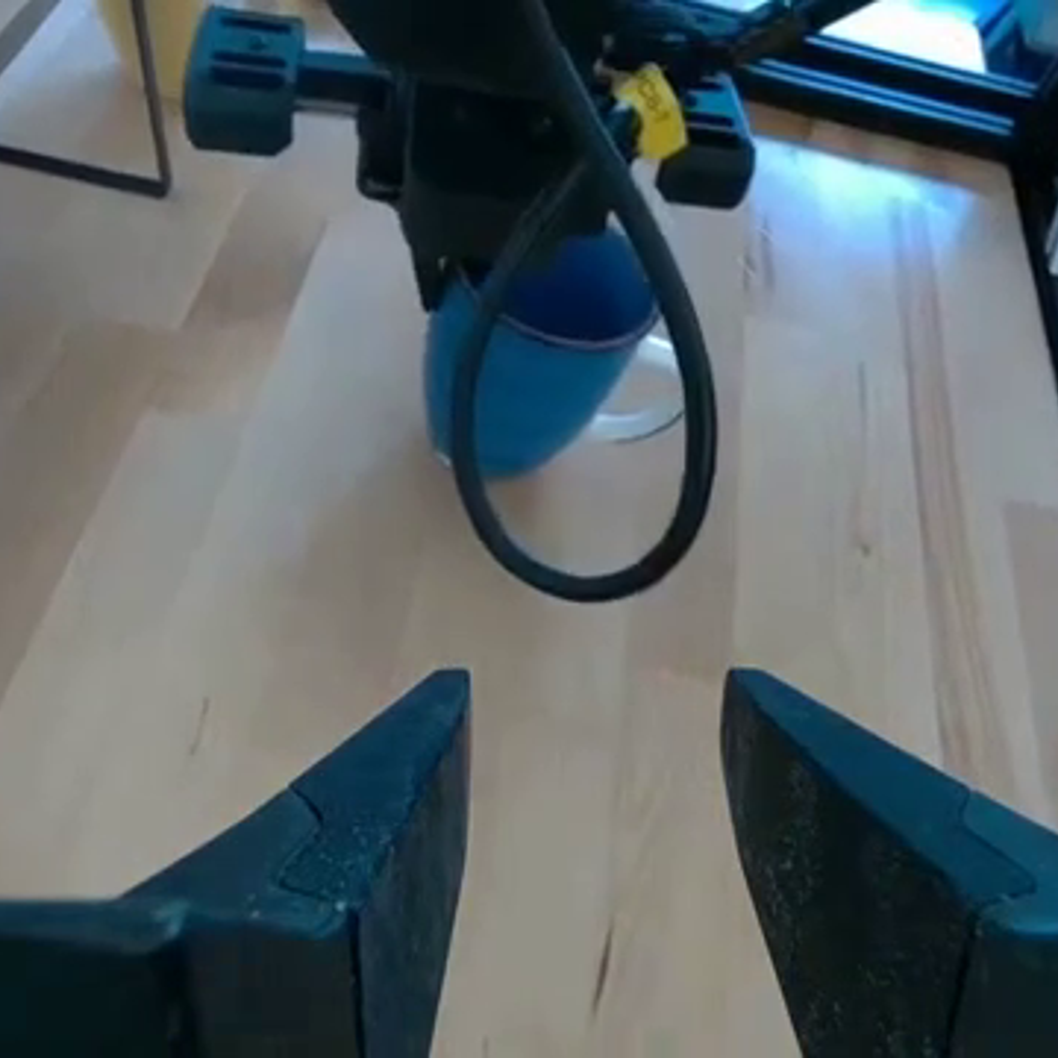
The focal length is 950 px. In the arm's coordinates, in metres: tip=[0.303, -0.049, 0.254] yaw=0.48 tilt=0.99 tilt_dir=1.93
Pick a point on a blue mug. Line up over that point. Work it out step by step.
Blue mug: pixel (586, 312)
Spot straight below the gripper: (397, 1041)
Error right in the image ≈ 0.049 m
Error up in the image ≈ 0.251 m
Image right, in the arm's axes = (cos(yaw), sin(yaw)) = (cos(0.48), sin(0.48)) = (0.887, 0.462)
Image up, in the arm's axes = (-sin(yaw), cos(yaw)) = (-0.462, 0.887)
Move = error right * image right + error up * image up = 0.049 * (0.887, 0.462) + 0.251 * (-0.462, 0.887) = (-0.072, 0.245) m
Target = tip + move = (0.303, -0.049) + (-0.072, 0.245) = (0.231, 0.196) m
Length of the move = sqrt((-0.072)^2 + 0.245^2) = 0.255 m
Lined up already (within 0.02 m)? 0.255 >= 0.02, so no
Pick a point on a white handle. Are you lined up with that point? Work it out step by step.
White handle: pixel (624, 427)
Spot straight below the gripper: (397, 1041)
Error right in the image ≈ 0.092 m
Error up in the image ≈ 0.271 m
Image right, in the arm's axes = (cos(yaw), sin(yaw)) = (cos(0.48), sin(0.48)) = (0.887, 0.462)
Image up, in the arm's axes = (-sin(yaw), cos(yaw)) = (-0.462, 0.887)
Move = error right * image right + error up * image up = 0.092 * (0.887, 0.462) + 0.271 * (-0.462, 0.887) = (-0.044, 0.283) m
Target = tip + move = (0.303, -0.049) + (-0.044, 0.283) = (0.259, 0.234) m
Length of the move = sqrt((-0.044)^2 + 0.283^2) = 0.286 m
Lined up (within 0.02 m)? 0.286 >= 0.02, so no
